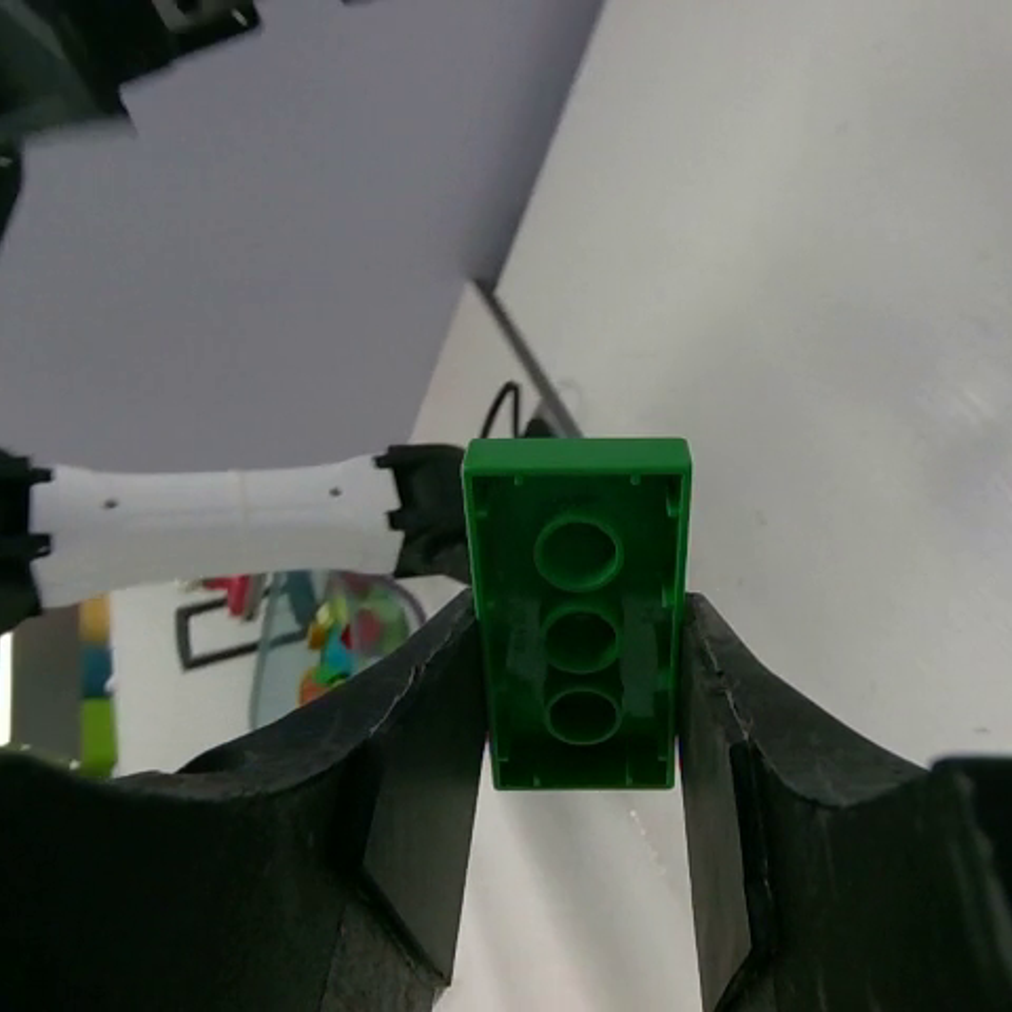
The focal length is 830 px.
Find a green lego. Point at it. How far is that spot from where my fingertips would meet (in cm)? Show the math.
Where the fingertips would meet: pixel (585, 605), depth: about 14.9 cm
Green lego: pixel (580, 606), depth: about 12.8 cm
Ahead = object depth - fingertip depth = 12.8 - 14.9 = -2.1 cm
Right of the fingertips: about 0.0 cm
Down from the fingertips: about -0.2 cm
Total distance = sqrt(ahead^2 + right^2 + down^2) = sqrt((-2.1)^2 + 0.0^2 + (-0.2)^2) = 2.1 cm
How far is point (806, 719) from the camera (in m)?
0.086
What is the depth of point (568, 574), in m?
0.126
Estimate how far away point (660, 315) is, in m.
0.555
